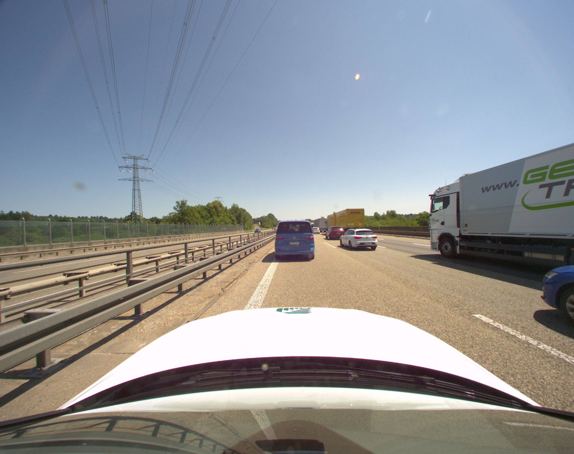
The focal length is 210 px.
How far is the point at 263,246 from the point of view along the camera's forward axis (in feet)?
56.3

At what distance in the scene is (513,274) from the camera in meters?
6.48

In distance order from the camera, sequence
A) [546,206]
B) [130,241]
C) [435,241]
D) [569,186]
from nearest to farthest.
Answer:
[569,186], [546,206], [435,241], [130,241]

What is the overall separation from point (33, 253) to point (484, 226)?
31880 mm

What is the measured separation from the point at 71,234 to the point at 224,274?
2731 cm

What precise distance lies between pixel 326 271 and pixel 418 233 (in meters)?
24.2

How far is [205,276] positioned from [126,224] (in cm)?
3310

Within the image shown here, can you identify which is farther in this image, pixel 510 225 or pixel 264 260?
pixel 264 260

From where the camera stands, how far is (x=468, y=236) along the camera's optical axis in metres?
9.77

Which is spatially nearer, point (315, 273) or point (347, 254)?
point (315, 273)

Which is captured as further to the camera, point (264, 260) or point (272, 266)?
point (264, 260)

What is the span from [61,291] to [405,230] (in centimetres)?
3497

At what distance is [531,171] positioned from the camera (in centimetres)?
663

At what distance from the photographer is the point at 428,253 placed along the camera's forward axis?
11.9 metres

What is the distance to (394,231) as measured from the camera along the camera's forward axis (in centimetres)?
3275

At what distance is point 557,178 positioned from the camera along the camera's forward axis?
600 cm

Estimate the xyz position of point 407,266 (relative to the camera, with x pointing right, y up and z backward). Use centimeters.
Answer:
(438, -151, -807)

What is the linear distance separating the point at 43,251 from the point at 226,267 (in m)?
23.1

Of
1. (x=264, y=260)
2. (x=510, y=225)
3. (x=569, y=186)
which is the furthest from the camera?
(x=264, y=260)

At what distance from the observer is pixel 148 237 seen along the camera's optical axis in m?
35.5

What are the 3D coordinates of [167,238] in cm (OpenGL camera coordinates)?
(-2357, -237, -4103)

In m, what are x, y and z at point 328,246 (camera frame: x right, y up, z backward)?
(2.99, -1.63, -17.07)

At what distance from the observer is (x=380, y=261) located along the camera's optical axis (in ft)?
30.9
